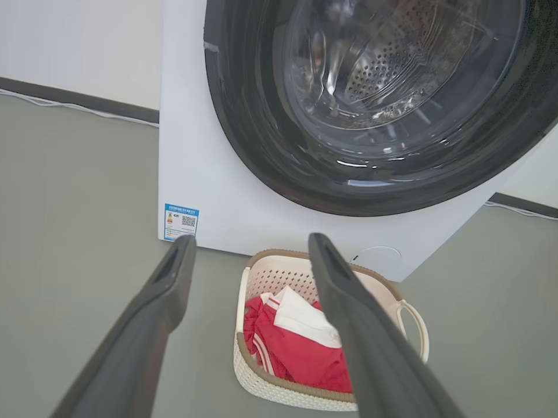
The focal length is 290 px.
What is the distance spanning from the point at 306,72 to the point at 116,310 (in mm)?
531

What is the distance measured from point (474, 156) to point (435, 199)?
9.0cm

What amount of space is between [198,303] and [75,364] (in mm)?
219

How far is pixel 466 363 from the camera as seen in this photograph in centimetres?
62.9

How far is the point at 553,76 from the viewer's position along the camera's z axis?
1.227 feet

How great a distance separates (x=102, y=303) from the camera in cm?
51.2

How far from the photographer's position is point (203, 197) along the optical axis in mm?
563

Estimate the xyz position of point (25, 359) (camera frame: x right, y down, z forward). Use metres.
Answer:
(-0.406, 0.243, 0.418)

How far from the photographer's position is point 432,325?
66.9cm

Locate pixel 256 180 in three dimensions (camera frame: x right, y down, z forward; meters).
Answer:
(-0.045, -0.053, 0.530)

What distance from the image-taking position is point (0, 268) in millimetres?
498

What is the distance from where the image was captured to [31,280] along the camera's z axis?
1.649ft

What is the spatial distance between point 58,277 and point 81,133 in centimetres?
50.4

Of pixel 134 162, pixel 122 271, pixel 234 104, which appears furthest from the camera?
pixel 134 162

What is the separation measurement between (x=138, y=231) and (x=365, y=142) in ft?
1.721

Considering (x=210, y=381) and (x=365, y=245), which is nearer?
(x=210, y=381)

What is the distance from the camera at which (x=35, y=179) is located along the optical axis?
660 millimetres

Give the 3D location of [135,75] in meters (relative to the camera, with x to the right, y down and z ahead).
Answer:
(-0.463, -0.430, 0.867)

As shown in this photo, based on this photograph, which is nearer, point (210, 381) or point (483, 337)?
point (210, 381)

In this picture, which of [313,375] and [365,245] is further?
[365,245]

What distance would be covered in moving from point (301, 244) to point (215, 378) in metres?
0.315

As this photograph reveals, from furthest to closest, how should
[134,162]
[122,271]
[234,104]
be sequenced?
[134,162], [122,271], [234,104]

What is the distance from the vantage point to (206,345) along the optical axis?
0.512 metres
